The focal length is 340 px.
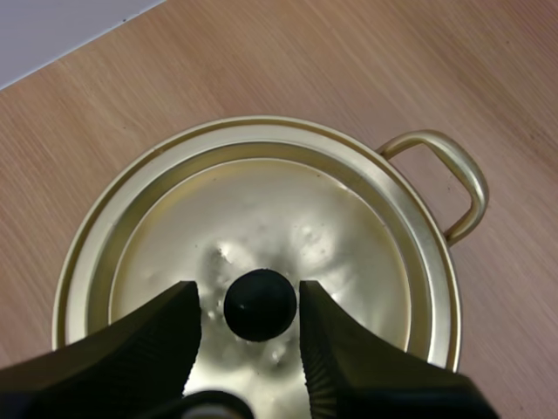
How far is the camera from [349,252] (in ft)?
0.51

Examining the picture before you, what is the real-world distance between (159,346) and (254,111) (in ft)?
0.62

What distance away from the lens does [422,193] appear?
23.3 centimetres

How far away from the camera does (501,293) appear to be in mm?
220

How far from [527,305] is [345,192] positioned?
0.516ft

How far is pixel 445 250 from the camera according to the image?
151 millimetres

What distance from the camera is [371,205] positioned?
16.1cm

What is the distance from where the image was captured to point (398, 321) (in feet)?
0.49

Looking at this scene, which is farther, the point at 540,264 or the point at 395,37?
the point at 395,37

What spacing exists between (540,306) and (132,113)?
1.009 feet

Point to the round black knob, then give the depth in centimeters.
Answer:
(260,303), 11.7 centimeters

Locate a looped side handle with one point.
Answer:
(453,180)

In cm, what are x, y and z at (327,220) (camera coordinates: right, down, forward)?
(2.0, 0.5, 15.9)

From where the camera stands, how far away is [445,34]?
0.26m

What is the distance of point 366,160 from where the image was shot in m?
0.16

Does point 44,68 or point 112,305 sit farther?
point 44,68

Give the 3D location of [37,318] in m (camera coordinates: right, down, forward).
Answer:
(-0.156, 0.069, 0.211)

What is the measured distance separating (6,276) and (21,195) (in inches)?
2.13

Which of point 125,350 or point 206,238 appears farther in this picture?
point 206,238
